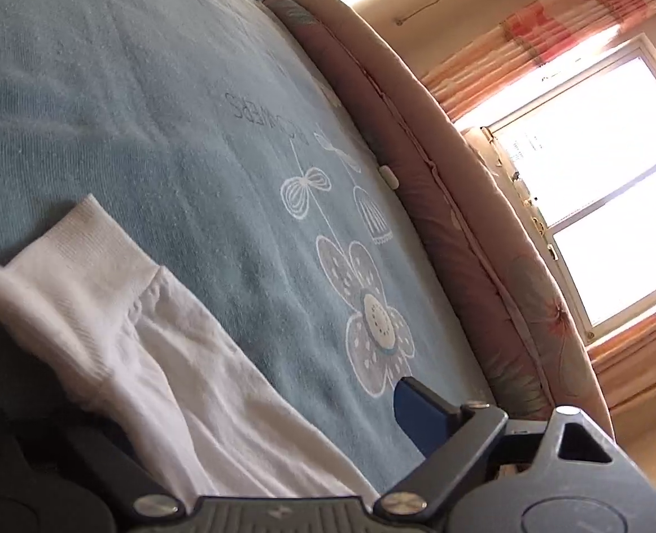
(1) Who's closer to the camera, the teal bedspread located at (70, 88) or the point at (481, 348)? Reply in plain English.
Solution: Closer: the teal bedspread located at (70, 88)
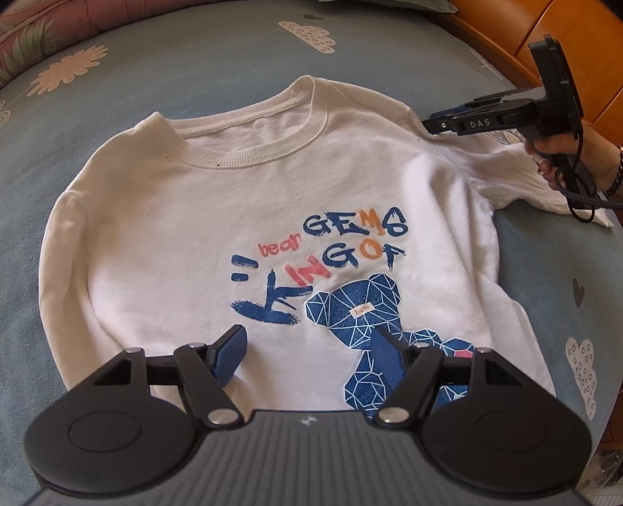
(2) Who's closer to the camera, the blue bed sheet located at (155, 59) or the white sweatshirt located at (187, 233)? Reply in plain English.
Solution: Closer: the white sweatshirt
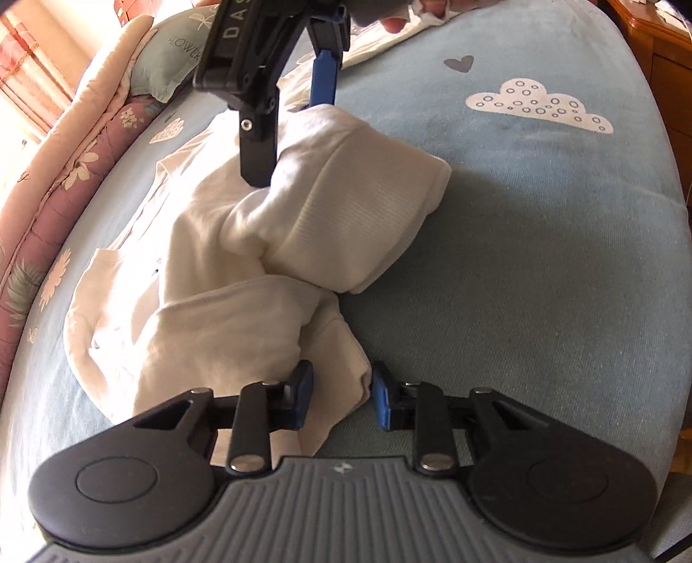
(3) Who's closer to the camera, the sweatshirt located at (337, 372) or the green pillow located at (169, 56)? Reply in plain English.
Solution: Closer: the sweatshirt
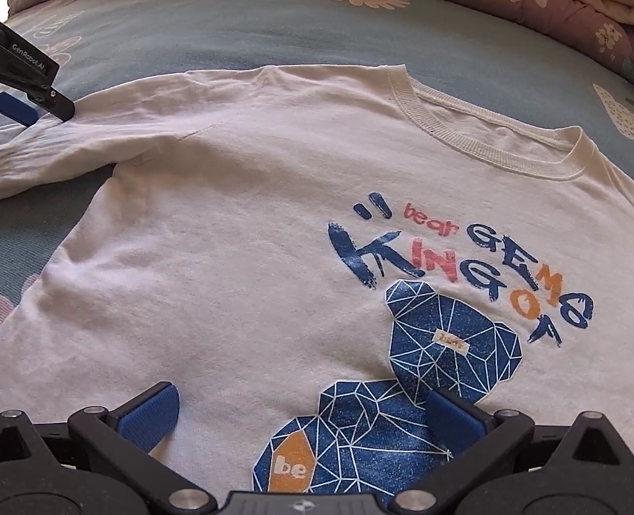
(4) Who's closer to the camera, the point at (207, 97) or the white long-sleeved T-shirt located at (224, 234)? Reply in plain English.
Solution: Closer: the white long-sleeved T-shirt located at (224, 234)
